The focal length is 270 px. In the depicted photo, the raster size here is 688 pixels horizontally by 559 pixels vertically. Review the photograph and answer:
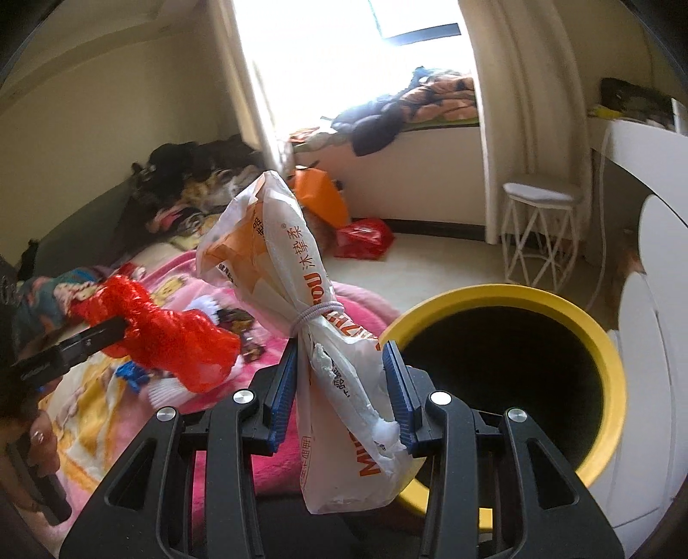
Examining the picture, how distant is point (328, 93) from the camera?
1.60 meters

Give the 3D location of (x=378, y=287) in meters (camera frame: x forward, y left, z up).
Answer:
(1.277, -0.173, -0.026)

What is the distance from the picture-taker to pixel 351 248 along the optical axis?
1.58 meters

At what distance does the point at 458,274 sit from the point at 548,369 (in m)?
1.00

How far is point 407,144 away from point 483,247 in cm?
70.5

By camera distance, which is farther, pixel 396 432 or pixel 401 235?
pixel 401 235

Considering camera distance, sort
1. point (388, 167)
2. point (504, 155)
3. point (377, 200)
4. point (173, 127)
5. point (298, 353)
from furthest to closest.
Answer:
1. point (173, 127)
2. point (377, 200)
3. point (388, 167)
4. point (504, 155)
5. point (298, 353)

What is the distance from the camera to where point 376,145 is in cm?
135.9

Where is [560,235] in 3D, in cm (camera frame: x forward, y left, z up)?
(70.8, -79.4, 17.0)

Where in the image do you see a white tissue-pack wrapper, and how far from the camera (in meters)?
(301, 292), 0.110 meters

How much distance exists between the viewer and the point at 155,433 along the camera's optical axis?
5.0cm

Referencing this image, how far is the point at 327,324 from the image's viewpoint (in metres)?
0.10

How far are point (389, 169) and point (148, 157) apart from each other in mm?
2202

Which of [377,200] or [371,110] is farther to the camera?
[377,200]

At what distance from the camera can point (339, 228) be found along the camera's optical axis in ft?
5.38

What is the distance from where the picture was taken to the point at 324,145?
160.8cm

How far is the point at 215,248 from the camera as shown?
0.11 m

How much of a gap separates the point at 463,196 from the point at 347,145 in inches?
30.76
